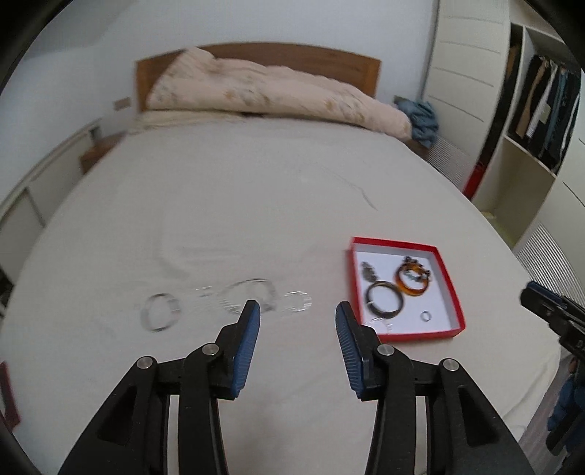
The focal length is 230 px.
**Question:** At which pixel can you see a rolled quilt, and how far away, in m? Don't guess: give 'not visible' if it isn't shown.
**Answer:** <271, 95>, 0.993 m

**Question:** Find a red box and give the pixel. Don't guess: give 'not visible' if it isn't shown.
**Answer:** <448, 283>

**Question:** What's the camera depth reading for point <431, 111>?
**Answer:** roughly 1.263 m

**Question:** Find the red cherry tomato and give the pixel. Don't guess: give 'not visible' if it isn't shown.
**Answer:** not visible

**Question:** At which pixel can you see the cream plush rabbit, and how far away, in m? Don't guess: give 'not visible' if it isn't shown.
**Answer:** not visible

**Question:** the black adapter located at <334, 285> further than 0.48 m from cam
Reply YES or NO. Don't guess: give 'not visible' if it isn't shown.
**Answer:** not visible

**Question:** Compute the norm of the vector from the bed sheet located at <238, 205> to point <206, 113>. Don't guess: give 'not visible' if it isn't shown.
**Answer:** roughly 0.895 m

